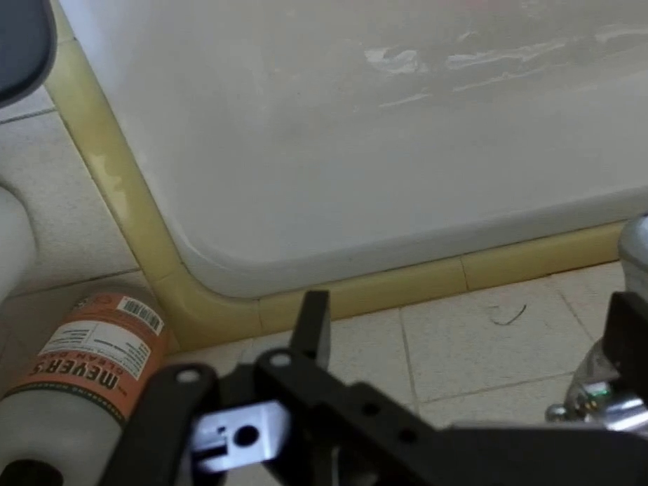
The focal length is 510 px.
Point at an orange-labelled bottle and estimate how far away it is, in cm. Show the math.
Position in the image: (92, 358)
Edges: (37, 459), (126, 292)
Size in pixels = √((126 - 37)² + (459 - 292)²) = 189 px
Real size ≈ 11.2 cm
Depth = focal length × real size / size in pixels = 510 × 11.2 / 189 = 30.2 cm
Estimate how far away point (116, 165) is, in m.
0.32
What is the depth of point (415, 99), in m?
0.46
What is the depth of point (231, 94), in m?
0.46
